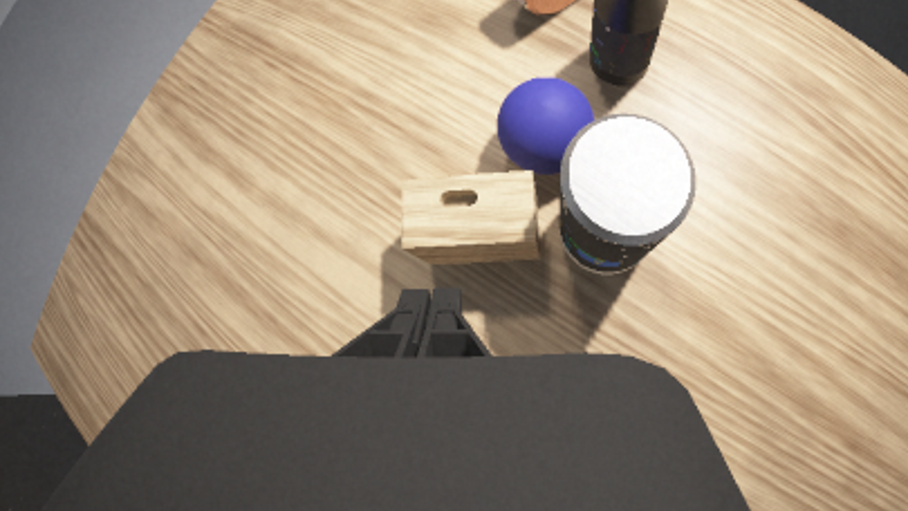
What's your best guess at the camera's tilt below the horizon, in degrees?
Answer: 75 deg
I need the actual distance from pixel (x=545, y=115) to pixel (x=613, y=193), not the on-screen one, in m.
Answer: 0.093 m
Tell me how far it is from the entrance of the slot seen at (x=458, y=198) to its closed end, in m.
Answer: 0.011 m
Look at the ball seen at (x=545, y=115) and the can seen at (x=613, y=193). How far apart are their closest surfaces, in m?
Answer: 0.010 m
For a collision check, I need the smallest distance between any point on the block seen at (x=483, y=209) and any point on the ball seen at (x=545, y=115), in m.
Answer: 0.011 m
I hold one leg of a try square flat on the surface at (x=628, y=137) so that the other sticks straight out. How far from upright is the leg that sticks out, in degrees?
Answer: 0 deg
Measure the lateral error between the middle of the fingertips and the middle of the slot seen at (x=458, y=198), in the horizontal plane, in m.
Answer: 0.066 m
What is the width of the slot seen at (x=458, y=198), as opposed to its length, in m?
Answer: 0.010 m
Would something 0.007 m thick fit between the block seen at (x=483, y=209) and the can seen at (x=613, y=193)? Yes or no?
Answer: Yes
